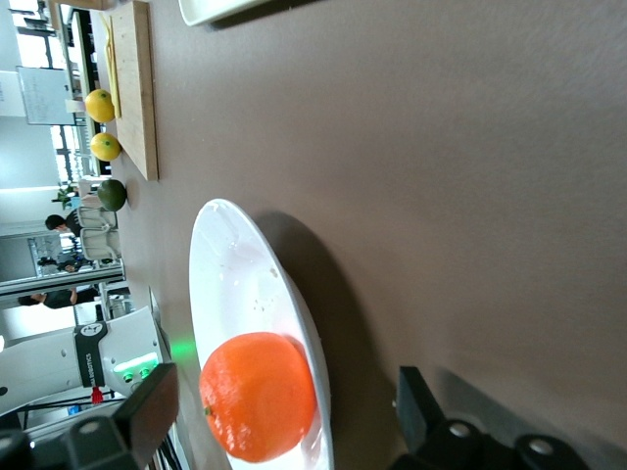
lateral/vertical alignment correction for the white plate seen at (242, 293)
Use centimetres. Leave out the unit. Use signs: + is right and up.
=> (-4.3, 0.3)
